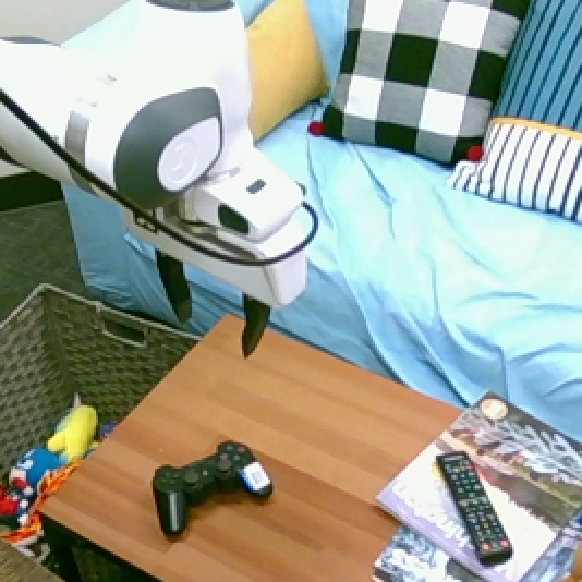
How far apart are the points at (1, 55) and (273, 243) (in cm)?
34.3
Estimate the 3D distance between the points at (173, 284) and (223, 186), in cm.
18.2
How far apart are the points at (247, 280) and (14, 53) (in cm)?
37.5
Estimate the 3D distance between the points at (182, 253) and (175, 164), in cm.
21.5
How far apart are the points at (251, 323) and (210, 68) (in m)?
0.271
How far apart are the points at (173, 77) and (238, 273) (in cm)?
21.4
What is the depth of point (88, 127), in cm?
65.1
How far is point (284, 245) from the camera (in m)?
0.779
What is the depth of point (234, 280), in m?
0.837
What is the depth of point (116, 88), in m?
0.658
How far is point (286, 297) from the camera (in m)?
0.808
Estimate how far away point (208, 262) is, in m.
0.845
